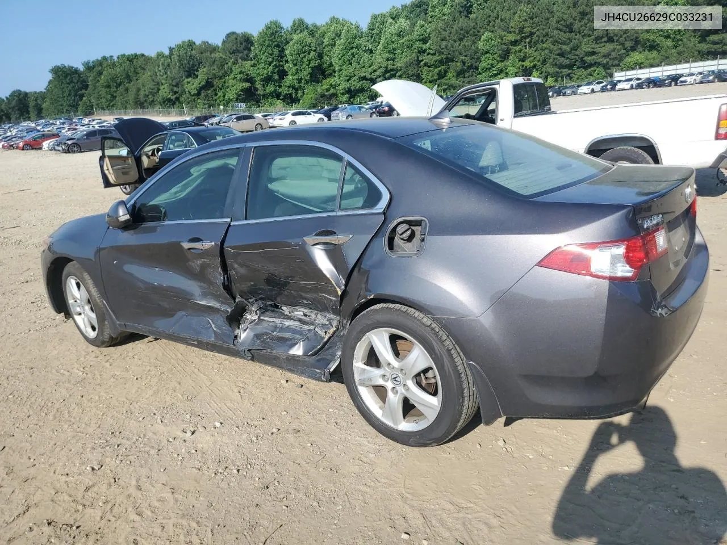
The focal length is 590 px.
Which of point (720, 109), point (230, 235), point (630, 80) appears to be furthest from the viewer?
point (630, 80)

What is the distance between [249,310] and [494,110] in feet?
23.8

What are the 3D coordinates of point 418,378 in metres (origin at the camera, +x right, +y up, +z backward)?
(0.29, -0.55, -3.04)

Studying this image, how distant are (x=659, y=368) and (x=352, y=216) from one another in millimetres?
1666

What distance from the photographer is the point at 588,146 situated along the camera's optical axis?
8.17 m

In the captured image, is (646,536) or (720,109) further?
(720,109)

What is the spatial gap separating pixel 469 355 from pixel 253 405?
167 centimetres

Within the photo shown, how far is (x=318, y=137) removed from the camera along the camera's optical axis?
11.4ft

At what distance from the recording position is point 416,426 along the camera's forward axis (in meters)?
3.05

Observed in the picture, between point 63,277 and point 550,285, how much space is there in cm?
413

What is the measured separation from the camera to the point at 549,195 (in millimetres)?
2805

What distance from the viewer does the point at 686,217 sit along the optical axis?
3.08m

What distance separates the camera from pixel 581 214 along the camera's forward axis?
99.8 inches

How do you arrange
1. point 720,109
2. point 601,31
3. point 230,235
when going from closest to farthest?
point 230,235, point 720,109, point 601,31

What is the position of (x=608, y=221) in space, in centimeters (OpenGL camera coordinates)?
(104, 21, -247)

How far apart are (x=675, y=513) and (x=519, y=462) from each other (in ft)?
2.34

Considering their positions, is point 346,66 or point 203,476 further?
point 346,66

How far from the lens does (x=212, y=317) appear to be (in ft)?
12.9

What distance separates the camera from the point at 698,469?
273 centimetres

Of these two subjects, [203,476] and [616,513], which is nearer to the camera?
[616,513]

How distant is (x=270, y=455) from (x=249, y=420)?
42 centimetres

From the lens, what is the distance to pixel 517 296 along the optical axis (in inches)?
101

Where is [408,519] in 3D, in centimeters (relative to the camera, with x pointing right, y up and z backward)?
(20, -112, -265)
